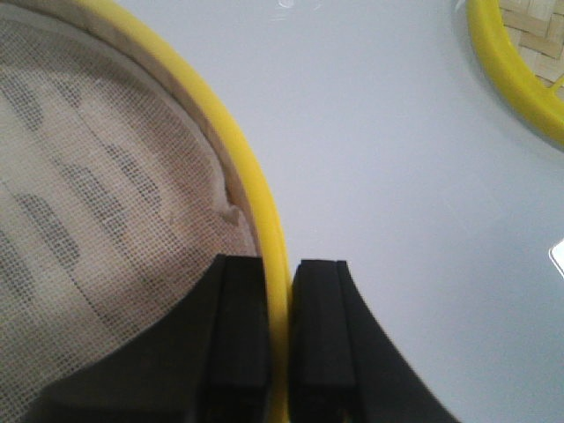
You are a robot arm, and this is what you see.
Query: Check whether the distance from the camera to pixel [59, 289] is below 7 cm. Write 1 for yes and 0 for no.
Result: 0
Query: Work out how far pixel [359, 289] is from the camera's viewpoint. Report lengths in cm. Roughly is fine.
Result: approximately 25 cm
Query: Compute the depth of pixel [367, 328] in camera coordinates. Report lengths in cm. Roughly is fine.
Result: approximately 9 cm
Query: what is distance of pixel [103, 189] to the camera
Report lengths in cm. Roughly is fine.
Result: approximately 18 cm
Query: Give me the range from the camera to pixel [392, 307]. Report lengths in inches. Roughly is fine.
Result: approximately 10 in
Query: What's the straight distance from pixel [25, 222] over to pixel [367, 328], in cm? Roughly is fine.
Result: approximately 14 cm
